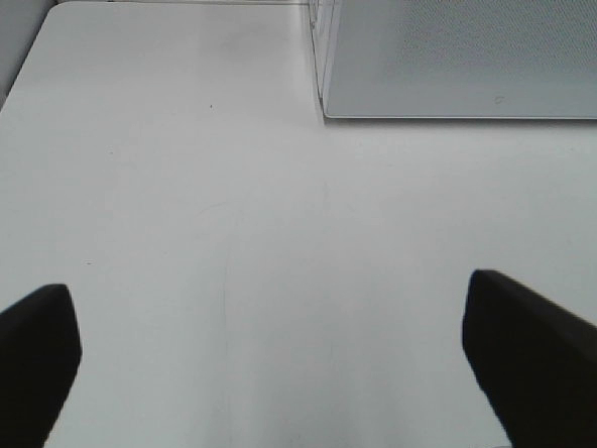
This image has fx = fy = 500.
<question>Relative to the gripper's current aim, how far over and up or down is the microwave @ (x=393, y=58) (centimetres)? Return JSON. Use signs: + is right and down.</question>
<answer>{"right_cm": 12, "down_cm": -5}</answer>
<question>Along the viewing direction, how far away is the microwave (centimetres)? Return JSON.</question>
<answer>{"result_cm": 47}</answer>
